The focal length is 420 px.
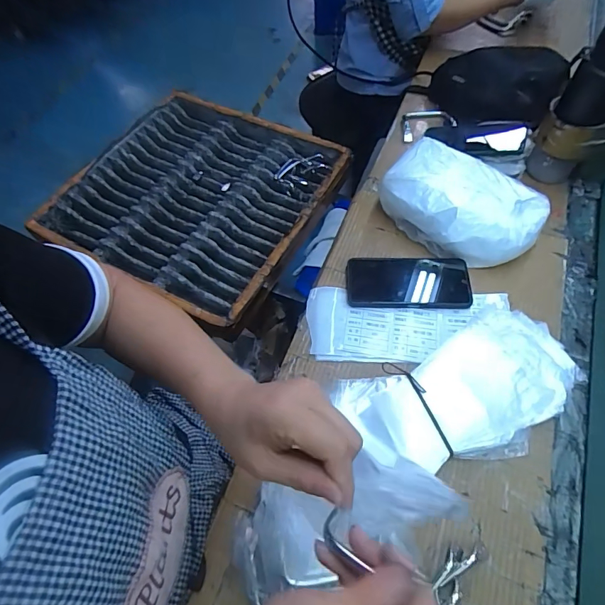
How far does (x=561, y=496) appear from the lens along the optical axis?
17.32 inches

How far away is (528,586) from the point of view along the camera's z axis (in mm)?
401

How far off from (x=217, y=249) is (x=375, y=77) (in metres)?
0.559

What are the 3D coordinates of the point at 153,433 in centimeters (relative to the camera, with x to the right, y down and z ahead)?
(-12.1, 10.7, 33.8)

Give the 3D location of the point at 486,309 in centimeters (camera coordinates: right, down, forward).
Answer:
(24.6, 0.9, 55.6)

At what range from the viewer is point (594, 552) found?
21.06 inches

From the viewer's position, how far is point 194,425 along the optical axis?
19.46 inches

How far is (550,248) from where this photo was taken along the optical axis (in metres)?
0.600

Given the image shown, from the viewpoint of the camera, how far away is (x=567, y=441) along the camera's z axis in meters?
0.468

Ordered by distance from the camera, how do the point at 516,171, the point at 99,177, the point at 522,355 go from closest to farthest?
the point at 522,355
the point at 516,171
the point at 99,177

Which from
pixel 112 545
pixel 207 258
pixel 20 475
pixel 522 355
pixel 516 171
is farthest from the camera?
pixel 207 258

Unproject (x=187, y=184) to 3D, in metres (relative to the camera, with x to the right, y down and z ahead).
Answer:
(-0.272, -0.280, 0.986)

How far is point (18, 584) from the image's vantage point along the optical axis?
0.209m

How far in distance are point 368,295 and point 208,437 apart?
0.899ft

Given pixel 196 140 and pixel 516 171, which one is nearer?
pixel 516 171

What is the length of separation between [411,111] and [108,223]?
2.237 ft

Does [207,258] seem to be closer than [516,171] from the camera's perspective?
No

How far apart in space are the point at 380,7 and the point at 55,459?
102.7 centimetres

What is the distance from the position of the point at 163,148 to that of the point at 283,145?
0.306 meters

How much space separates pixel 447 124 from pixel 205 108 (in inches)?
26.15

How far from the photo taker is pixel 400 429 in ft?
1.497

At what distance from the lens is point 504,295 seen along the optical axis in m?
0.565

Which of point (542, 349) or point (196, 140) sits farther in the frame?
point (196, 140)
